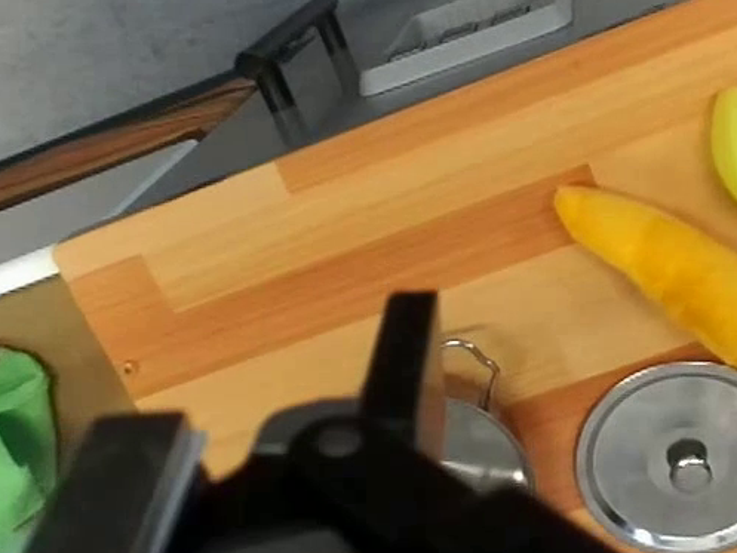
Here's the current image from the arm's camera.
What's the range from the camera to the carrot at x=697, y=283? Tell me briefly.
397 millimetres or so.
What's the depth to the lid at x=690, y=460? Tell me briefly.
About 448 millimetres from the camera.
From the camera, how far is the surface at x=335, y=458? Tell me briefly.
Somewhere near 113 millimetres.
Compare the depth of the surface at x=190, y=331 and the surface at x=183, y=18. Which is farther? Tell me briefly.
That would be the surface at x=183, y=18.
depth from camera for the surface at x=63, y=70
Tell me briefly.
Its depth is about 1039 millimetres.
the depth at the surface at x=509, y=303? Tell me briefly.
Its depth is about 450 millimetres.
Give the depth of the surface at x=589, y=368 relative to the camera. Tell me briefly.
Approximately 453 millimetres.
